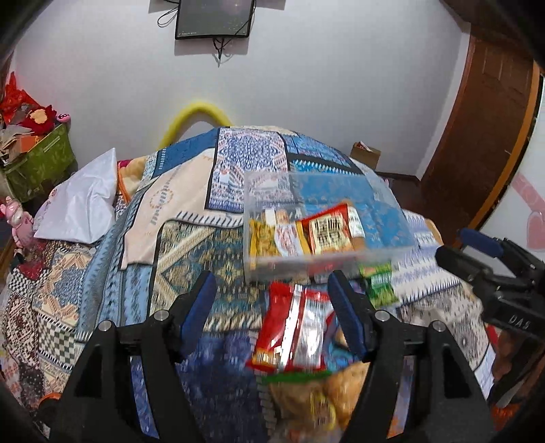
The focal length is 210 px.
What depth does the camera see the yellow pea-snack packet at pixel (269, 239) at in inches? Digits only. 10.8
What depth does the camera see the red-and-silver packet at pixel (293, 331) at in inches? Digits only. 8.3
What depth does the camera see the green packet at pixel (379, 283) at in inches? Digits only. 10.4
What depth does the camera see pixel (246, 258) at in inches? Digits only. 9.0
What depth does the camera see the red bean packet at pixel (328, 232) at in inches? Digits only. 11.8
